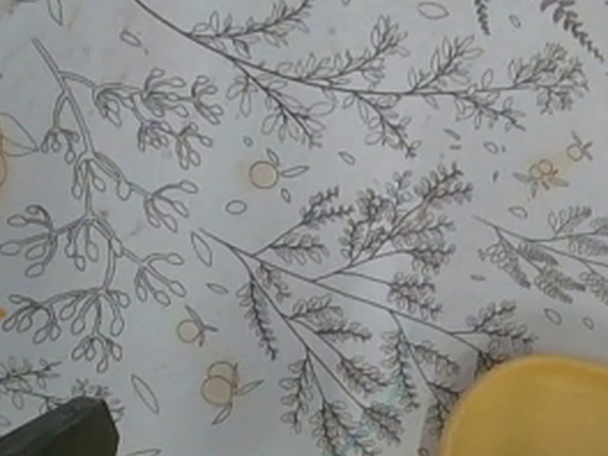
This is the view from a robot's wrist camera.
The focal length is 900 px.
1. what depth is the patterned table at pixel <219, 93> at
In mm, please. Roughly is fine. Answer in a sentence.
Judging by eye, the patterned table at pixel <219, 93> is 292 millimetres from the camera.
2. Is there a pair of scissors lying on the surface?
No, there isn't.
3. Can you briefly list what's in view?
A plant-patterned surface, a rounded yellow object, and a dark gripper tip
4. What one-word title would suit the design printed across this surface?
Botanical
